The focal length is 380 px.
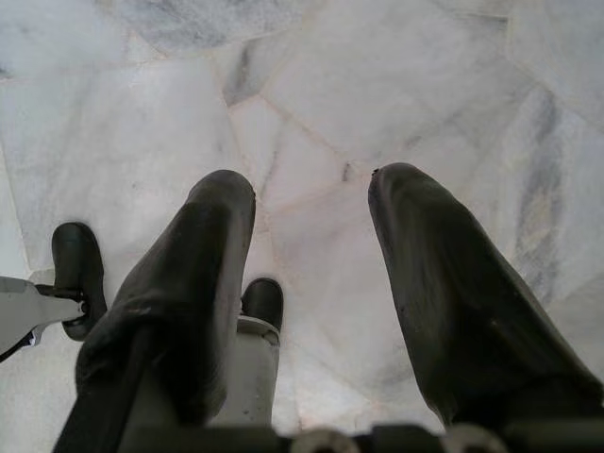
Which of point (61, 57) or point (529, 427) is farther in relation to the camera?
point (61, 57)

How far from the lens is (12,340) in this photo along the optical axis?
0.403 m

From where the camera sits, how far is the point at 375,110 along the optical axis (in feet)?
2.102

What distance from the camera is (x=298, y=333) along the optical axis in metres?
0.637

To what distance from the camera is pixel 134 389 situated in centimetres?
6.6

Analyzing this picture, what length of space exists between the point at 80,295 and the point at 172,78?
1.222 feet

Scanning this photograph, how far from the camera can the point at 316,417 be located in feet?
2.091

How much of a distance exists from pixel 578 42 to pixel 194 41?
2.162ft

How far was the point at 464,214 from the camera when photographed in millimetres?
85

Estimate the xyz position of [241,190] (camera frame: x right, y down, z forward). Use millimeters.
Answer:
(-15, -8, 94)

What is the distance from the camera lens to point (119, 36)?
2.047ft

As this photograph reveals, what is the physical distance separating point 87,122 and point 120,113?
56 mm

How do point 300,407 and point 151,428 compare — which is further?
point 300,407

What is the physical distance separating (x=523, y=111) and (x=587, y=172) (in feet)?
0.515

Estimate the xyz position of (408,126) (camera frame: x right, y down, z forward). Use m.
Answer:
(0.181, -0.161, 0.643)

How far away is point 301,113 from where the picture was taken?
63.6 cm

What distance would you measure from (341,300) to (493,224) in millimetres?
295

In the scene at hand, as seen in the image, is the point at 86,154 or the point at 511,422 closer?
the point at 511,422

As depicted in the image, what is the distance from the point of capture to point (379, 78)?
64.1 centimetres

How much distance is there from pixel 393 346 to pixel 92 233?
1.762 ft

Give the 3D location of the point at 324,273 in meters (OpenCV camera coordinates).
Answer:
(0.038, 0.087, 0.638)
